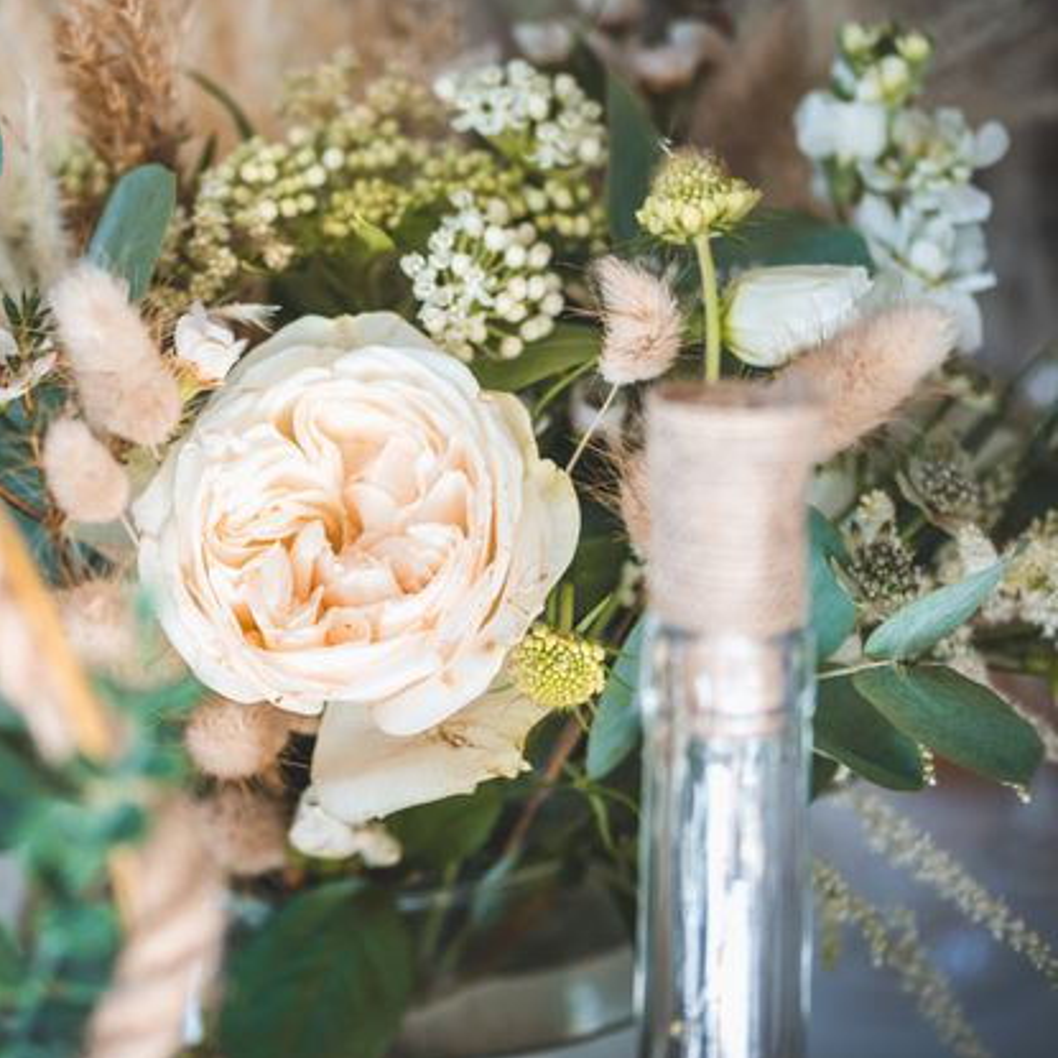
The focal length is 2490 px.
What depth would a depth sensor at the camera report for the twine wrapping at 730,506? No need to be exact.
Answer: Roughly 16 inches from the viewpoint.
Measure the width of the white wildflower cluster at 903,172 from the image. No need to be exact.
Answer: 2 inches or so.
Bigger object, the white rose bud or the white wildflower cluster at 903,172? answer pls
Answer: The white wildflower cluster.
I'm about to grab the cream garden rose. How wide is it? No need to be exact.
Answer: Something like 3 inches.
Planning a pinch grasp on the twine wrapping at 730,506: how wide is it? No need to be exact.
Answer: Best guess: 1 inch.
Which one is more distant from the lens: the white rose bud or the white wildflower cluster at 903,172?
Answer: The white wildflower cluster is deeper.
